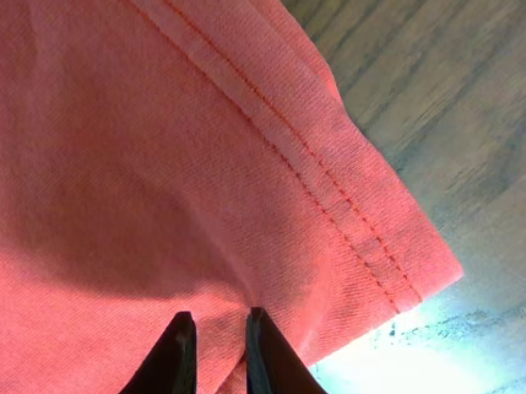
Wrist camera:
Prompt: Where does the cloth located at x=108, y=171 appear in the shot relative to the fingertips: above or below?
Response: above

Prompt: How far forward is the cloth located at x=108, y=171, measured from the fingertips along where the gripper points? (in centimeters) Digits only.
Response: 2.1

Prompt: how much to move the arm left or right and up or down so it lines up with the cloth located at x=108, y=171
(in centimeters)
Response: left by 2.7, then up by 3.5

